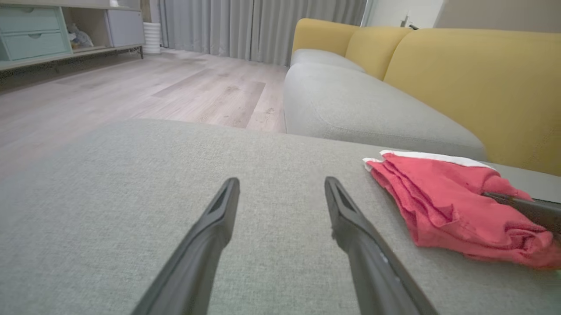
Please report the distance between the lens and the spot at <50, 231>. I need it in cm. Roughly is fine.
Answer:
16
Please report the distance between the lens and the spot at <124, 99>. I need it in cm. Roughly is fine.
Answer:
135
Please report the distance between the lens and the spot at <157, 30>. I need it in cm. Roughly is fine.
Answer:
254
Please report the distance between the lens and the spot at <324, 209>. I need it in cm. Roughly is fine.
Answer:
22
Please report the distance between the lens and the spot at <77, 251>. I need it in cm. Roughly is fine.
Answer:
15
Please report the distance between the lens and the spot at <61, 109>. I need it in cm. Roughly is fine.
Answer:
111
